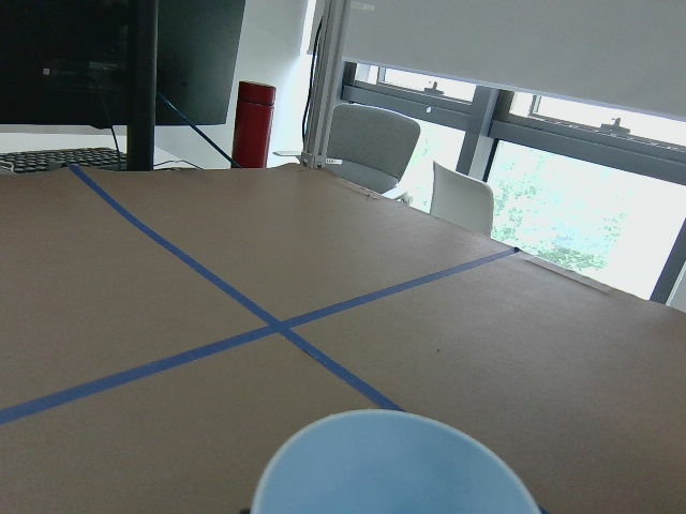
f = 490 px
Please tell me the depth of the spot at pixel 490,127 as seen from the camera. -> That's 2159mm.
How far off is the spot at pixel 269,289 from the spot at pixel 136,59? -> My estimate is 458mm.
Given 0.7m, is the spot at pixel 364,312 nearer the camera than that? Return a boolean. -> true
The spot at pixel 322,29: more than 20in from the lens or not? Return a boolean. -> true
